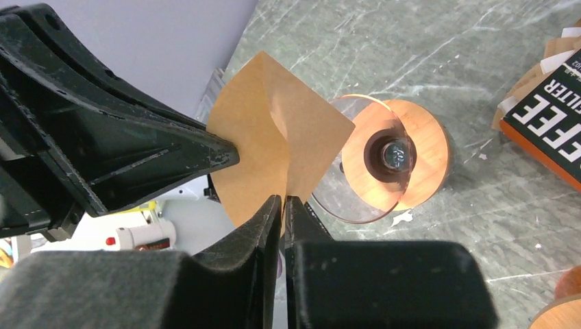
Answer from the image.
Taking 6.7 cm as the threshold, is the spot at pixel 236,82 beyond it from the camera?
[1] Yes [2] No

[1] Yes

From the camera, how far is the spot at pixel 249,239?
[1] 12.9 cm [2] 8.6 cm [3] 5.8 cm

[2] 8.6 cm

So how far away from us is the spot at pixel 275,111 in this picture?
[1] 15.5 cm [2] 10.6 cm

[1] 15.5 cm

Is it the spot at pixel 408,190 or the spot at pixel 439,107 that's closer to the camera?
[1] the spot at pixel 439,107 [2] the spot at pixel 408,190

[2] the spot at pixel 408,190

